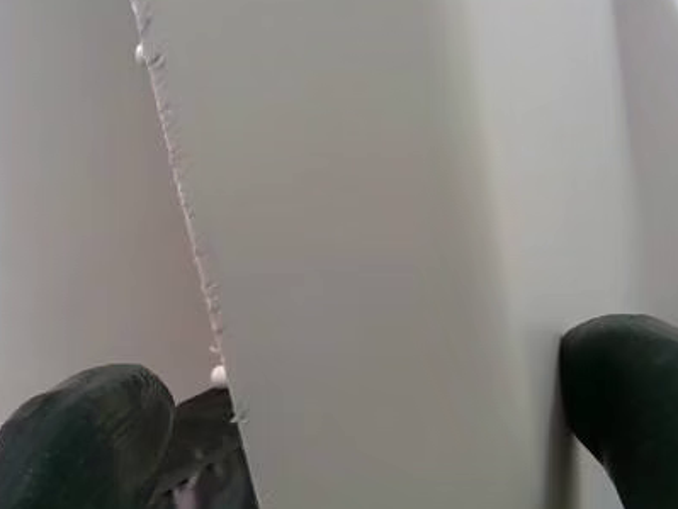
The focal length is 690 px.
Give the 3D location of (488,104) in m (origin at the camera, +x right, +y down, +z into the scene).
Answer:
(0.016, -0.016, 0.076)

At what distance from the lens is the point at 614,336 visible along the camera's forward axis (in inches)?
3.50

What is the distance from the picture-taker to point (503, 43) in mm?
85

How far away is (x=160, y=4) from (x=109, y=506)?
0.185 ft

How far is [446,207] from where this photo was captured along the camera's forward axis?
7.6 cm

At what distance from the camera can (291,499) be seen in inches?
3.34

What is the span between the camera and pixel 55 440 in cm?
6.8

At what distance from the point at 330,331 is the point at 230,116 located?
0.091ft

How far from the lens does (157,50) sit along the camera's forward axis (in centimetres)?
8.0

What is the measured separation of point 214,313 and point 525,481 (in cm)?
4.2

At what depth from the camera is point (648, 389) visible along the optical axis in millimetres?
80

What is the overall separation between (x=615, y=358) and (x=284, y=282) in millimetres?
43

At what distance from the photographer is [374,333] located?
0.080m

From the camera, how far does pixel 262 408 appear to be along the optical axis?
3.31 inches

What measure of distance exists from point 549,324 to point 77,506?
6.3cm

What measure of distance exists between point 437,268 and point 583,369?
30 mm

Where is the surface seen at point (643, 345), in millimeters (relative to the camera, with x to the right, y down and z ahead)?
(37, 11, 84)

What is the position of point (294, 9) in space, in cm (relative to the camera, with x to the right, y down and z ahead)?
(-0.5, -2.7, 7.7)
